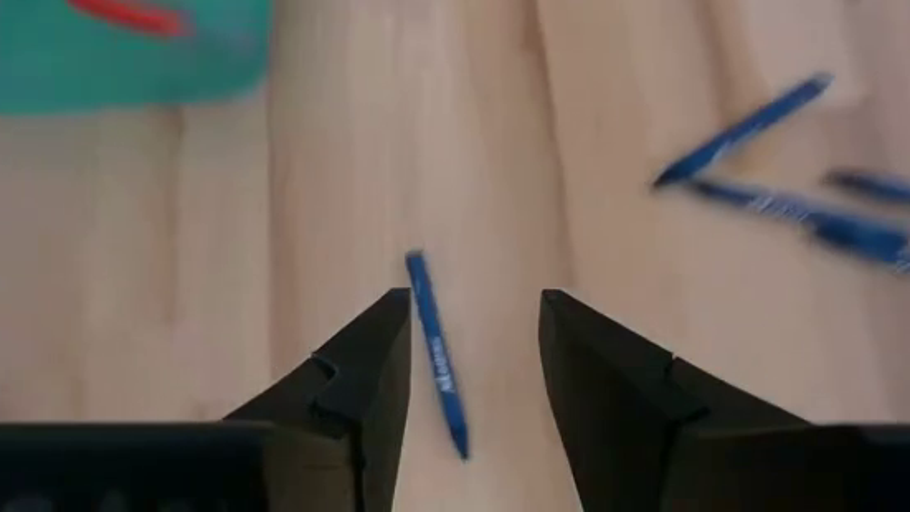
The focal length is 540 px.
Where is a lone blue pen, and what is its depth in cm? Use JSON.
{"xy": [435, 350], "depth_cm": 22.8}
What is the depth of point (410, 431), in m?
0.22
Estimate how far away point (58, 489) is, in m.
0.04
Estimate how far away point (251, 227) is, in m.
0.25
